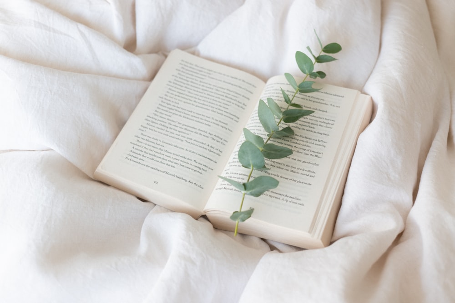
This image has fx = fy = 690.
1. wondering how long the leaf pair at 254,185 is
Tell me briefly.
I'd guess 5.7 cm.
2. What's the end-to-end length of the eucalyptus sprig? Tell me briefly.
It measures roughly 22.2 cm.
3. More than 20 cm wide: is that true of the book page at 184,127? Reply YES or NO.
NO.
